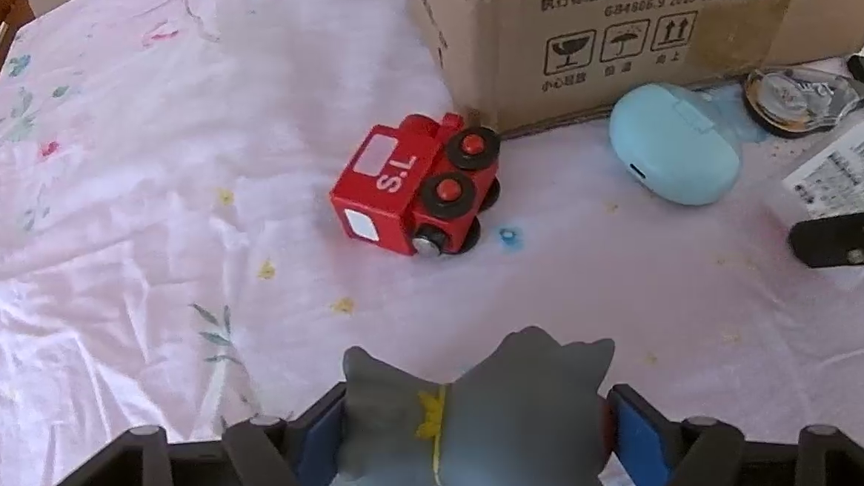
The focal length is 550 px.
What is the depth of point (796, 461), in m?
0.08
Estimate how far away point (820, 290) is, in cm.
19.4
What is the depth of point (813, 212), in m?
0.20
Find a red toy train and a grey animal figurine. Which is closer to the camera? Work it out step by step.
Red toy train: at (415, 188), depth ≈ 18.2 cm
Grey animal figurine: at (513, 438), depth ≈ 12.5 cm
Depths: 12.5 < 18.2
Closer to the camera: grey animal figurine
